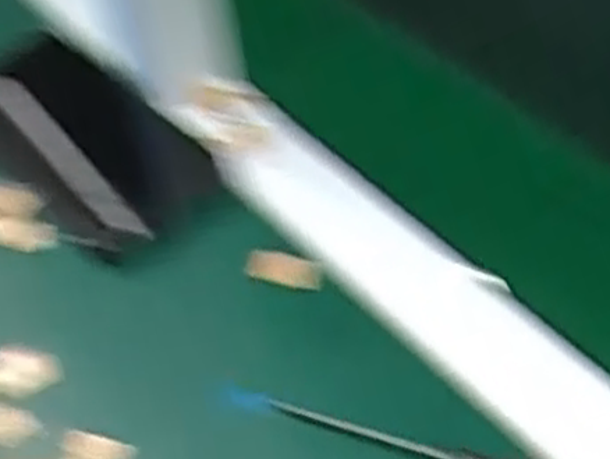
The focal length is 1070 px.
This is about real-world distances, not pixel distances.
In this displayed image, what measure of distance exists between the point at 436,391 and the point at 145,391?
12.2cm

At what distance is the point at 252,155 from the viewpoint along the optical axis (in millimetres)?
522

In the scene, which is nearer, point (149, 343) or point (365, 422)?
point (365, 422)

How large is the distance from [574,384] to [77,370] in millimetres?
205

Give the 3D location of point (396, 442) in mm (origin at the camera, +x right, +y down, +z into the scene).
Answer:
(34, 80, 398)

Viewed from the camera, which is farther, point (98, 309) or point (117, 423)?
point (98, 309)

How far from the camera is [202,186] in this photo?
0.536 m

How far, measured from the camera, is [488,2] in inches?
53.89

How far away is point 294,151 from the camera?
0.519 metres

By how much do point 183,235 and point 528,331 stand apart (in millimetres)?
170

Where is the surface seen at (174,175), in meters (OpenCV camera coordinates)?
(-0.065, -0.027, 0.542)

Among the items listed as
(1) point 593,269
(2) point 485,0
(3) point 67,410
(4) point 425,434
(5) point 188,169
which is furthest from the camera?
(2) point 485,0

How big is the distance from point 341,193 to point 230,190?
0.057 m

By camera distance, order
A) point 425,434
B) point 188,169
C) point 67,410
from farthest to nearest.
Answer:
1. point 188,169
2. point 67,410
3. point 425,434

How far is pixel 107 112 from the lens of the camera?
1.818 feet

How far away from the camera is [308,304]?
0.452 meters

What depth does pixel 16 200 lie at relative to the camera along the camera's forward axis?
519mm

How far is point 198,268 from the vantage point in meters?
0.479

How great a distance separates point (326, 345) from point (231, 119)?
6.45 inches

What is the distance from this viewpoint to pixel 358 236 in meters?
0.478

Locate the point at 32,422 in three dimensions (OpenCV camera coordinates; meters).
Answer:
(-0.109, 0.077, 0.435)

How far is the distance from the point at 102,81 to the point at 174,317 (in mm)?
153
